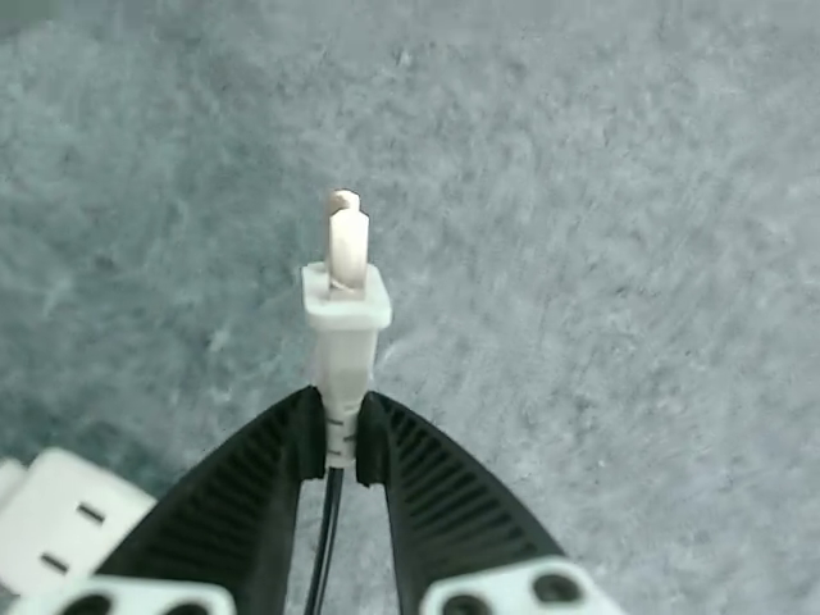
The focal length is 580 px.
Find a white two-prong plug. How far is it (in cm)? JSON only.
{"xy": [346, 295], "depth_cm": 11.1}
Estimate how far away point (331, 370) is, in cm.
11.7
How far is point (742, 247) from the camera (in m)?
0.25
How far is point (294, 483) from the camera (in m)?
0.11
